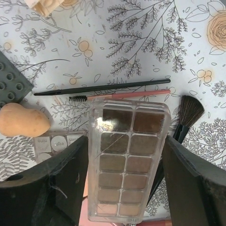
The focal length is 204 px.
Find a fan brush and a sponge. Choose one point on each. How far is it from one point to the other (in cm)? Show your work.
Fan brush: pixel (188, 115), depth ≈ 23.1 cm
Sponge: pixel (22, 121), depth ≈ 22.1 cm
Difference in the image plane ≈ 18.3 cm
Depth difference = 23.1 - 22.1 = 1.0 cm
Distance = √(difference in the image plane² + depth difference²) = √(18.3² + 1.0²) = 18.3 cm
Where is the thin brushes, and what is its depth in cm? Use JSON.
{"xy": [104, 86], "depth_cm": 23.5}
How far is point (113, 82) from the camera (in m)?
0.238
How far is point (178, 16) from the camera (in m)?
0.220
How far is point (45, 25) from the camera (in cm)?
23.4
